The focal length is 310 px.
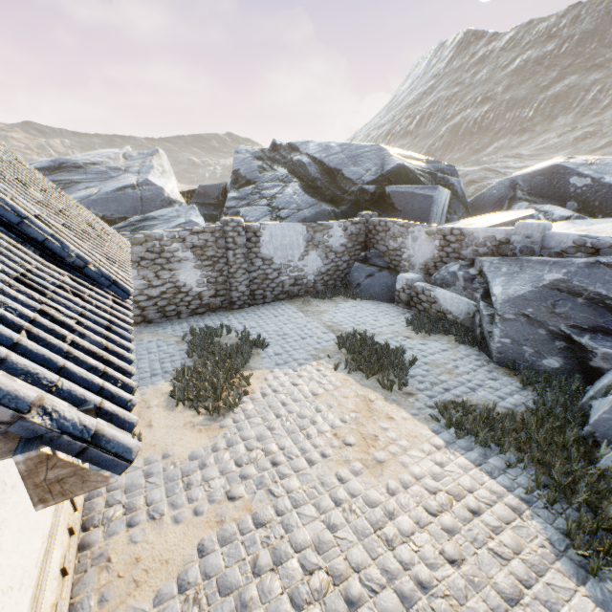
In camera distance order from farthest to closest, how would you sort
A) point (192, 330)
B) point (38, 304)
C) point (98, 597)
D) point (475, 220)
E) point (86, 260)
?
point (475, 220) > point (192, 330) > point (98, 597) > point (86, 260) > point (38, 304)

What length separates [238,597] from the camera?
321 cm

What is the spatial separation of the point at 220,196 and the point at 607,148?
5251cm

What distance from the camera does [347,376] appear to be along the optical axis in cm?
712

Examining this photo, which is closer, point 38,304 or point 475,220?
point 38,304

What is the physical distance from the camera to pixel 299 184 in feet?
55.6

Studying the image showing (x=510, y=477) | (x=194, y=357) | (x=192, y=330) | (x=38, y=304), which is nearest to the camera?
(x=38, y=304)

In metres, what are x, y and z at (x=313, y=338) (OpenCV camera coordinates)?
(0.21, 0.97, 8.98)

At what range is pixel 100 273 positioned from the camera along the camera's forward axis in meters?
2.87

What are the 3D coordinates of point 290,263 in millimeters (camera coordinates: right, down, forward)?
(-617, -1663, 11961)

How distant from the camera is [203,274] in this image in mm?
10492

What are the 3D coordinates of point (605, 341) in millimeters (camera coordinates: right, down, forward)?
(6215, 743, 6344)

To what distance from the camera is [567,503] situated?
414 cm

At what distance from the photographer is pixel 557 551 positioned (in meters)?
3.61

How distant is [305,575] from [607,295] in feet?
25.3

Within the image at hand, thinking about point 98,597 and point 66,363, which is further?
point 98,597

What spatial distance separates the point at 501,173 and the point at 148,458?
43573 millimetres

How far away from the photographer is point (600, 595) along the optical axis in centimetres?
321

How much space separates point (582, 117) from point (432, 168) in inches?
2481

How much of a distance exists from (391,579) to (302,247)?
10210 mm

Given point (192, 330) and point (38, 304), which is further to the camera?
point (192, 330)

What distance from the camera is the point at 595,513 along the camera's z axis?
3936 mm

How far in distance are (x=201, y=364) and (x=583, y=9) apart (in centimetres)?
10647
